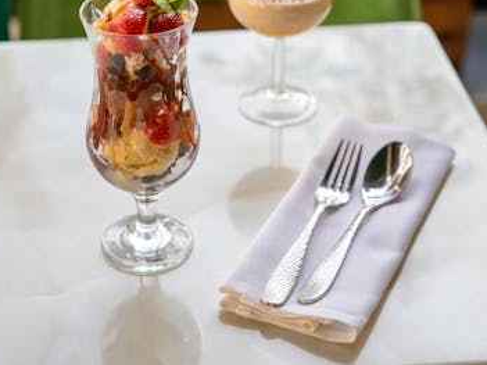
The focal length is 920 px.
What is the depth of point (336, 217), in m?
0.876
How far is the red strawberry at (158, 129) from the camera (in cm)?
80.5
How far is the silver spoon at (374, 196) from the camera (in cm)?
94.2
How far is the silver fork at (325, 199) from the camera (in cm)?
92.9
